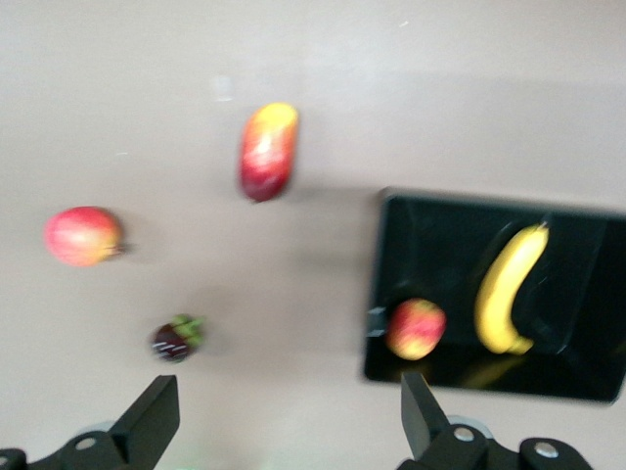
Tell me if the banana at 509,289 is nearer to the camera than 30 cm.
No

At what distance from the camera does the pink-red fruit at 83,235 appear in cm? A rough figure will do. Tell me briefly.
Looks like 47 cm.

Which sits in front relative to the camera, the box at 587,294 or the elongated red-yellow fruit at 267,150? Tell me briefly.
the elongated red-yellow fruit

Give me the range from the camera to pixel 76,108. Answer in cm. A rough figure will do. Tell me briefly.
It's roughly 49 cm from the lens.

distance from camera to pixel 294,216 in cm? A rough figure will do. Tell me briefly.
Around 51 cm.

